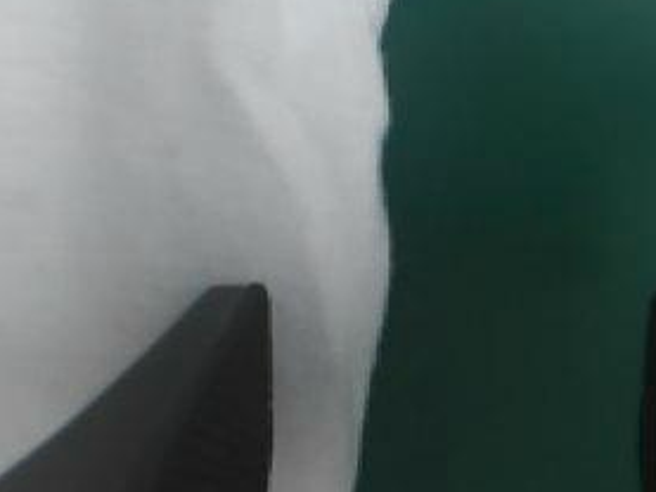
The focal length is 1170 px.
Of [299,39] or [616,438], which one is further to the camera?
[616,438]

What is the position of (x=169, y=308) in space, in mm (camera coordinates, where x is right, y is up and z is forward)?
(-19, -7, 144)

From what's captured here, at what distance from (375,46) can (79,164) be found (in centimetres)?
3.6

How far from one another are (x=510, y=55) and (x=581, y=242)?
26 millimetres

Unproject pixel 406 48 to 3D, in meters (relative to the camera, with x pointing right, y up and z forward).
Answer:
(0.009, 0.023, 0.134)

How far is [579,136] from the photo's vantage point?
5.44 inches

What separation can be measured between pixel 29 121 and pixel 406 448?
0.06 m

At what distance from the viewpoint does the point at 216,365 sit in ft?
0.34

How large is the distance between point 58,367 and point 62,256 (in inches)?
0.56

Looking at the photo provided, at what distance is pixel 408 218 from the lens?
0.471ft

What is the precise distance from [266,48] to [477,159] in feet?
0.10

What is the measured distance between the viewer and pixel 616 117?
0.14 m

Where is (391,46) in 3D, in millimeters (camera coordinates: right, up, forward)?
(7, 23, 134)

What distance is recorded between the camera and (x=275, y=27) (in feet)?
0.41

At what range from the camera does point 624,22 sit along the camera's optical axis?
132mm

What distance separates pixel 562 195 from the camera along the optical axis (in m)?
0.14

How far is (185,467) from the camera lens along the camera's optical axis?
9.4cm

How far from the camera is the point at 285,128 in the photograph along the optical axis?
13.0cm
